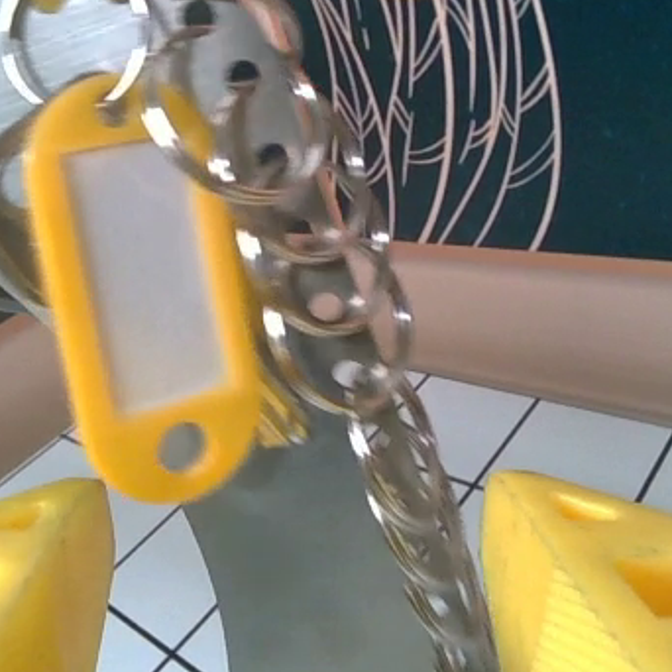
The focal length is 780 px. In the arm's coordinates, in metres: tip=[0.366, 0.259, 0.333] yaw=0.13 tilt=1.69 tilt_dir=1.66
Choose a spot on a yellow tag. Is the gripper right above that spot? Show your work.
Yellow tag: at (132, 272)
Going straight down, the gripper lands at: (295, 516)
Gap right in the picture ≈ -0.008 m
Gap up in the picture ≈ 0.002 m
Picture right, in the arm's axes = (cos(yaw), sin(yaw)) = (cos(0.13), sin(0.13)) = (0.992, 0.130)
Picture up, in the arm's axes = (-sin(yaw), cos(yaw)) = (-0.130, 0.992)
Move = gap right · picture right + gap up · picture up = -0.008 · (0.992, 0.130) + 0.002 · (-0.130, 0.992) = (-0.008, 0.001) m
Target = tip + move = (0.366, 0.259) + (-0.008, 0.001) = (0.358, 0.260) m
Distance to move = √((-0.008)² + 0.001²) = 0.008 m
Lined up (within 0.02 m)? 0.008 < 0.02, so yes
